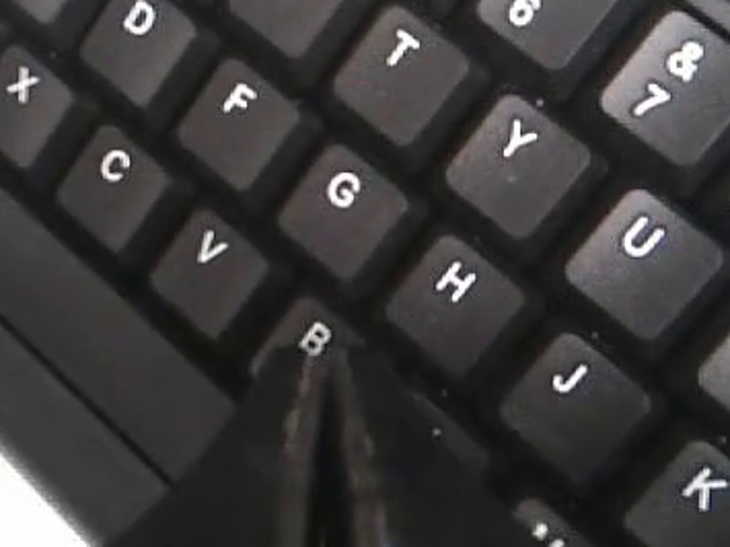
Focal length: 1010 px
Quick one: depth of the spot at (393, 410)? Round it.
10 cm

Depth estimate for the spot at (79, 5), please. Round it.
14 cm

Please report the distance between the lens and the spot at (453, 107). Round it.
13 cm

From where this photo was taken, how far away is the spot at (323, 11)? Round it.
13 cm

